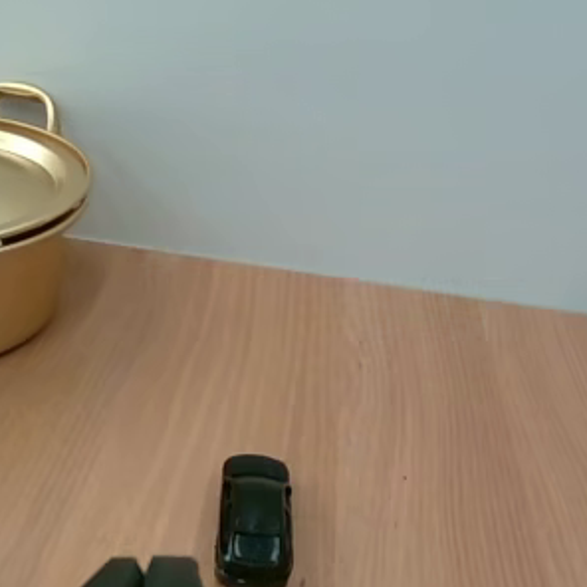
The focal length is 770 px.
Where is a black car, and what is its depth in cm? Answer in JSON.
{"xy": [252, 522], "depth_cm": 27.3}
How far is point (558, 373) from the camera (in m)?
0.415
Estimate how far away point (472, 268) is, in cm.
47.0
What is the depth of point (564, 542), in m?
0.310
